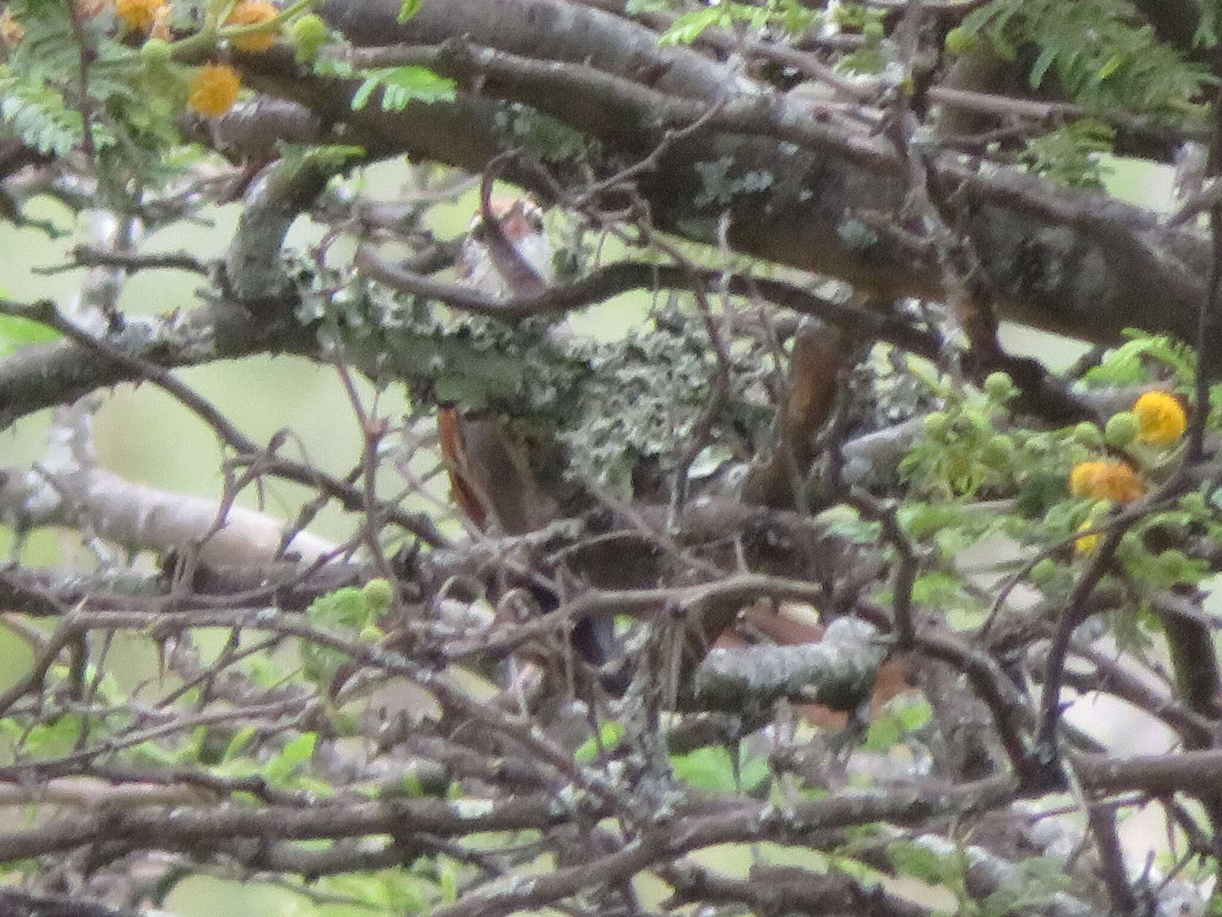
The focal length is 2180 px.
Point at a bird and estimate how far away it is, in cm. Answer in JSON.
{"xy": [489, 434], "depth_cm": 68.9}
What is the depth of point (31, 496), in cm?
88.3
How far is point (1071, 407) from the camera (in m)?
0.53
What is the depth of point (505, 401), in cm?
65.9
